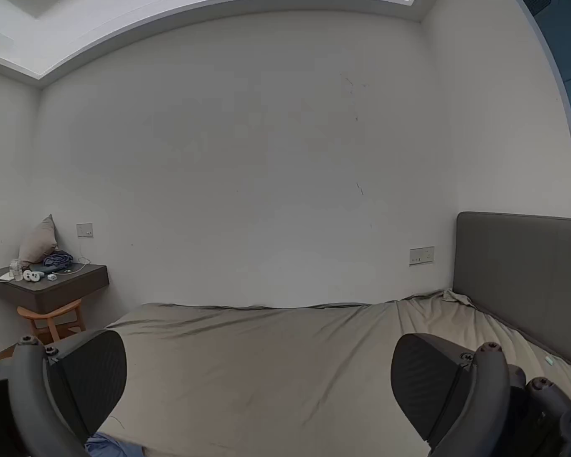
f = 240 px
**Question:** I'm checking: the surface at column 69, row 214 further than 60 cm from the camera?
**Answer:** yes

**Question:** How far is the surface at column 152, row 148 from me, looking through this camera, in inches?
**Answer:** 47.7 in

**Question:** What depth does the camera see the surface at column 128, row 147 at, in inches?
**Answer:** 47.7 in

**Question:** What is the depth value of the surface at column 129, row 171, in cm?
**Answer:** 122.7 cm

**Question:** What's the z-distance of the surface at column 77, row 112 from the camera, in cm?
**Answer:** 116.8 cm

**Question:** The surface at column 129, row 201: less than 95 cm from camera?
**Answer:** no

